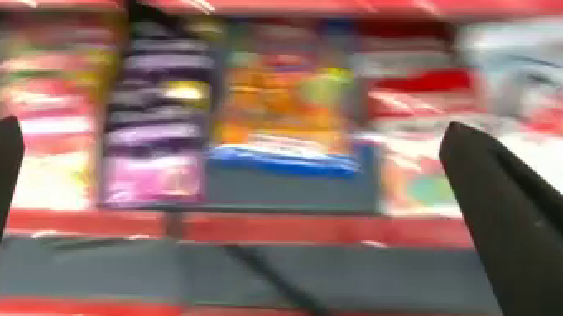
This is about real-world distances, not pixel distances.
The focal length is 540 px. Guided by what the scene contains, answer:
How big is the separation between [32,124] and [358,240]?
392 mm

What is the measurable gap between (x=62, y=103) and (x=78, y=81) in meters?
0.032

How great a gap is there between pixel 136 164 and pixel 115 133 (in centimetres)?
5.1

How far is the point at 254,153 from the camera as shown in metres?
0.600

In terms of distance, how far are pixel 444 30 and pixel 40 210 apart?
1.738ft

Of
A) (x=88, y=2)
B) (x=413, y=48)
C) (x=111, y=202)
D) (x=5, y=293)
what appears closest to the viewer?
(x=88, y=2)

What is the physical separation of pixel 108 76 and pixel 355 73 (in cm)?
29.2

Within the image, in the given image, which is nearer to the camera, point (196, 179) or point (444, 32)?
point (196, 179)

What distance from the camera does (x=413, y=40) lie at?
0.699 metres

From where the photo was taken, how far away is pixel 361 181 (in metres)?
0.630

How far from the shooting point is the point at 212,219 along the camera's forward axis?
59.6cm

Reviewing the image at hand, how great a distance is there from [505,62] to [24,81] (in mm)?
551

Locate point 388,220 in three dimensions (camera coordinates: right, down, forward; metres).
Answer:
(0.112, 0.070, 0.624)

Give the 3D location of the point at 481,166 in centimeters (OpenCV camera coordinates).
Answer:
(4.0, 0.2, 12.1)

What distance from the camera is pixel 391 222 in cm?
62.6

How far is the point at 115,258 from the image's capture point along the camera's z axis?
93.9 centimetres

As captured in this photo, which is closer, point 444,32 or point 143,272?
point 444,32

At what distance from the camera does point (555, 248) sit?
9.8 centimetres

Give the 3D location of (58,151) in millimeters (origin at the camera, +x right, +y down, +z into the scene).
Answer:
(-250, -7, 580)

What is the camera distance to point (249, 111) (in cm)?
61.5

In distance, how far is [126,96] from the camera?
0.632m

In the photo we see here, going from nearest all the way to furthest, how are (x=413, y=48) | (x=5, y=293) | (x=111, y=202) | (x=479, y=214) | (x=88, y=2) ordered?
(x=479, y=214) → (x=88, y=2) → (x=111, y=202) → (x=413, y=48) → (x=5, y=293)
